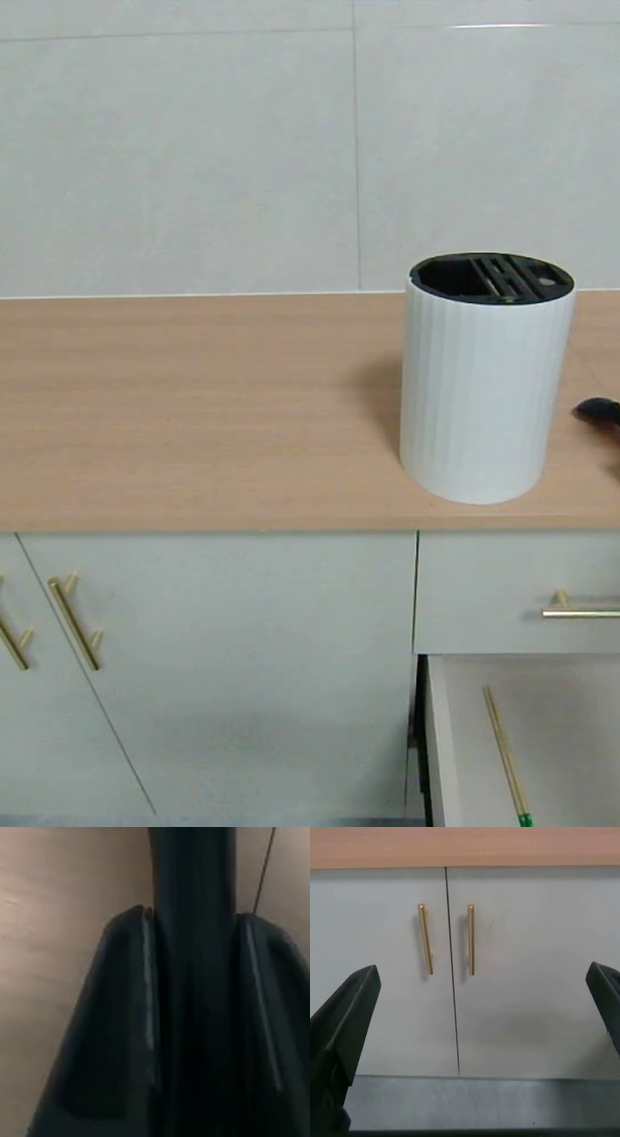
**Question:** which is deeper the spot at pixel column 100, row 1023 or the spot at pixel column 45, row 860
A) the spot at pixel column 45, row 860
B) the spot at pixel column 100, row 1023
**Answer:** A

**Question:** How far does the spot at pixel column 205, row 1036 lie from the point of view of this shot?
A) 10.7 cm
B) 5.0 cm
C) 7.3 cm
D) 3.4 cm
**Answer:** A

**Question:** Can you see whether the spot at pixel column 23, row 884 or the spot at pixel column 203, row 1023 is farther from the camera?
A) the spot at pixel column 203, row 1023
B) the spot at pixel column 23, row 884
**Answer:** B

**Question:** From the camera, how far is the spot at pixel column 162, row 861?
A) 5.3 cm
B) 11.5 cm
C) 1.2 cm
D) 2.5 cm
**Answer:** B

